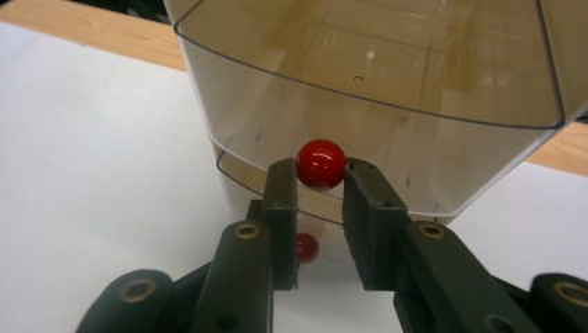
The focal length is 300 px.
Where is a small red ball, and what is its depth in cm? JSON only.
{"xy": [307, 243], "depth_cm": 16.9}
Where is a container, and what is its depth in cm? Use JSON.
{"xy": [364, 75], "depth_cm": 27.4}
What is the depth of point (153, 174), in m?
0.26
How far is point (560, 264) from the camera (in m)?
0.23
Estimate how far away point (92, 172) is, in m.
0.26
